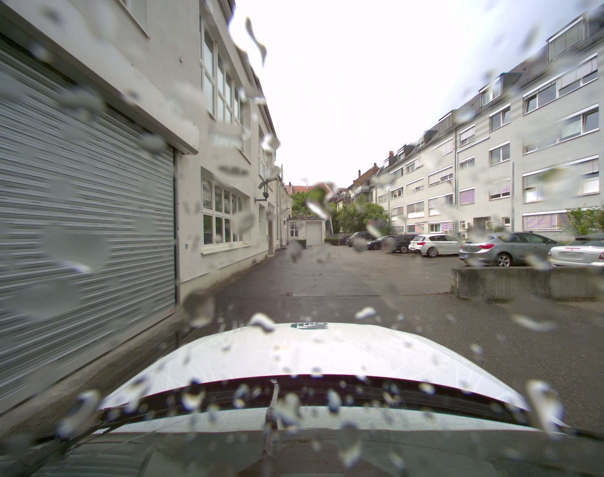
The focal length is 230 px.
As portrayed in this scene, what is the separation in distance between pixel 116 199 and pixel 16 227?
119 centimetres

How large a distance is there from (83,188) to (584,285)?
29.6ft

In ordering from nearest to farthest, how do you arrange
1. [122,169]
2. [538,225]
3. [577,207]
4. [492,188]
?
[122,169]
[577,207]
[538,225]
[492,188]

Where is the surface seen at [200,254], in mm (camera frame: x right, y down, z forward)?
(-2573, 420, 5499)

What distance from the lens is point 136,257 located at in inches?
136

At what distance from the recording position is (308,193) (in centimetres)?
6392

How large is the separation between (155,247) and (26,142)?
2.07m

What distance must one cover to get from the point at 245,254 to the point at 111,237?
639cm

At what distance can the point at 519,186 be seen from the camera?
59.1 ft

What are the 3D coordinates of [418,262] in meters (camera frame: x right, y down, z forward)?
(5.49, 1.24, 11.05)

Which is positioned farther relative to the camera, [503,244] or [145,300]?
[503,244]

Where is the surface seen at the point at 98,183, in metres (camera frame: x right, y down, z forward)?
(-2.60, -0.66, 2.82)

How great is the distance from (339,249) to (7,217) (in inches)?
816

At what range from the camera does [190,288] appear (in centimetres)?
491

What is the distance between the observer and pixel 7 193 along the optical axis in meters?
1.97

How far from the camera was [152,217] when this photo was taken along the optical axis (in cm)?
384

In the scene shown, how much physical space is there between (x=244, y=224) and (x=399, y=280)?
689 cm

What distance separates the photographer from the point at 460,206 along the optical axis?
24.1 metres

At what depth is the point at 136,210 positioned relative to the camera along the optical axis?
11.4 feet

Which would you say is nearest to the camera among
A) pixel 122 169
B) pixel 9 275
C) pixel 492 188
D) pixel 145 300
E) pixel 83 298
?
pixel 9 275

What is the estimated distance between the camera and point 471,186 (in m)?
22.6

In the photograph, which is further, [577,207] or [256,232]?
[577,207]

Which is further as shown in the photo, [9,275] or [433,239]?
[433,239]
